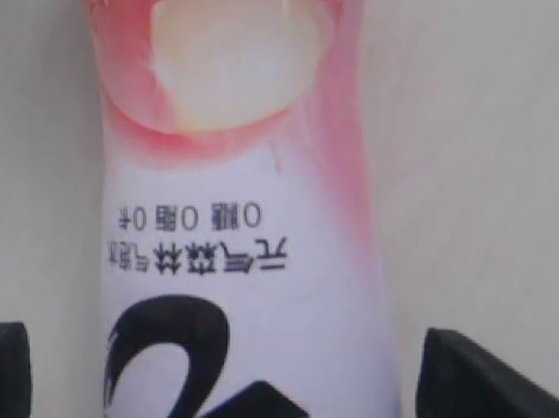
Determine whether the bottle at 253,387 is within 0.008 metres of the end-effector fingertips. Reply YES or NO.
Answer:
NO.
